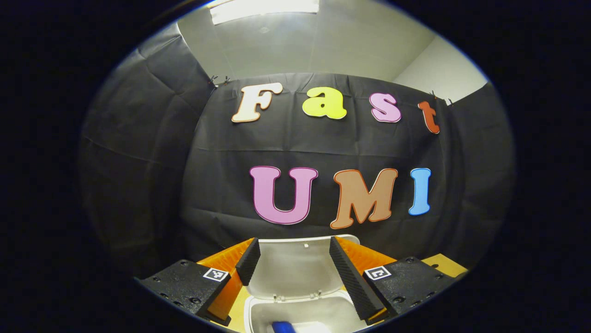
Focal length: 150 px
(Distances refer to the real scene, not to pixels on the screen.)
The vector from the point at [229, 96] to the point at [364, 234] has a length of 1.125 meters.
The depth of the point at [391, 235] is 0.568 meters.
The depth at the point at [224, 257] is 0.088 meters.
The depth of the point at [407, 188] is 0.579 meters.
